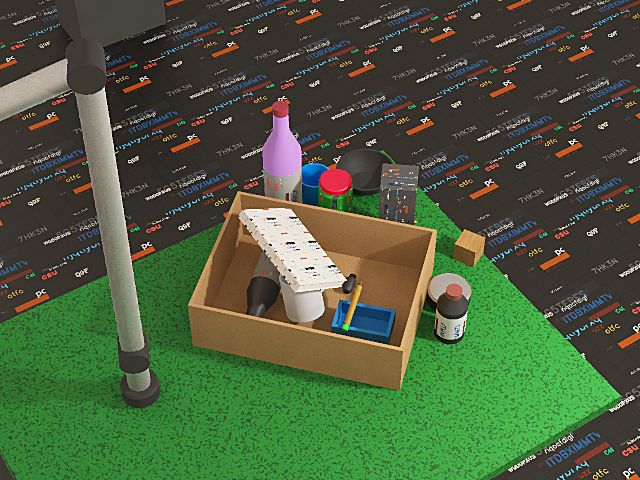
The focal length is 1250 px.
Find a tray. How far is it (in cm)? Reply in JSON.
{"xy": [365, 322], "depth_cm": 239.0}
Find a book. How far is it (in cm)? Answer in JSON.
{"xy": [292, 249], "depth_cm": 231.5}
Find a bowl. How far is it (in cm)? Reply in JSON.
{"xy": [364, 169], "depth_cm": 266.6}
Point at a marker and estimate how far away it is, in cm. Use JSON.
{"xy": [352, 306], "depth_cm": 235.2}
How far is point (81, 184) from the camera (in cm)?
393.7
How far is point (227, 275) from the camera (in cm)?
247.4
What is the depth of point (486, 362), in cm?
233.4
